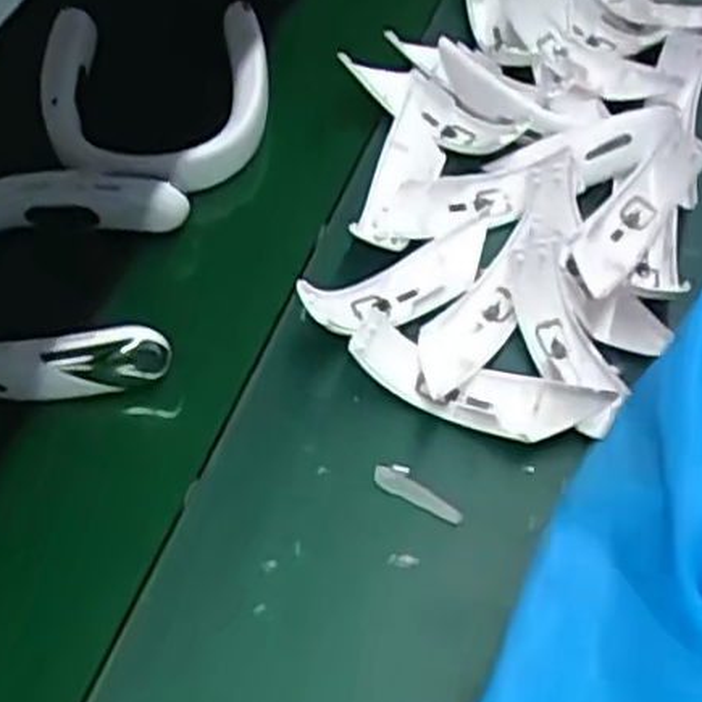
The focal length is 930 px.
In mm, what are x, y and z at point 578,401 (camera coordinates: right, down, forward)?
(158, 35, 647)

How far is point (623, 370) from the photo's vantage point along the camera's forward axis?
69.6cm

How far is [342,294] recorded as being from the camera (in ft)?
2.350

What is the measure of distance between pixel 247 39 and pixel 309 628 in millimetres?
517

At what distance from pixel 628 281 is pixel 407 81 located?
0.871 feet

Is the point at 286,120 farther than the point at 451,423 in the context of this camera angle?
Yes

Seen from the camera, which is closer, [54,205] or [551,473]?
[551,473]

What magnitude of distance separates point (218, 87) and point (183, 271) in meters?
0.205

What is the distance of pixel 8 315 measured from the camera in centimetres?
77.1

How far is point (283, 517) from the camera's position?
0.622m

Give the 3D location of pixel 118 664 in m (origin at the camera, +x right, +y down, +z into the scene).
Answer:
(-0.138, 0.185, 0.554)

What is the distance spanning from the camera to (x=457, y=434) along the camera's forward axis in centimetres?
65.7

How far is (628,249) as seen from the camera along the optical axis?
752mm

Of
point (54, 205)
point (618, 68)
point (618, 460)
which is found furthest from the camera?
point (618, 68)

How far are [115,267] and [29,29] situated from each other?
225 millimetres

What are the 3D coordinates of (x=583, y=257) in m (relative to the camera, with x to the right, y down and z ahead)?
(0.182, -0.073, 0.726)

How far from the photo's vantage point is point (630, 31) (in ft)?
2.846

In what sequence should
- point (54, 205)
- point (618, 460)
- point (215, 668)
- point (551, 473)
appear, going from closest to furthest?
point (618, 460) < point (215, 668) < point (551, 473) < point (54, 205)

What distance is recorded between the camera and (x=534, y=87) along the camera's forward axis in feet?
2.707

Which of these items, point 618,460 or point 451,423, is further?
point 451,423

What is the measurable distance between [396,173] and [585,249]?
16.6 centimetres

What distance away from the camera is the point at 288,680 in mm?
578

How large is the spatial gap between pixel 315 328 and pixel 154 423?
0.175 metres
